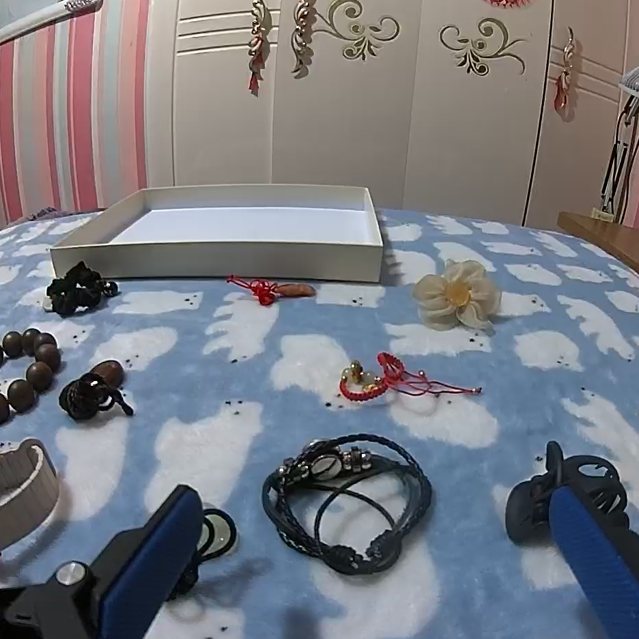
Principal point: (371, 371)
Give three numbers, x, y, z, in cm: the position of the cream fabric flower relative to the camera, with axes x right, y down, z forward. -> (7.0, -5.0, 31.1)
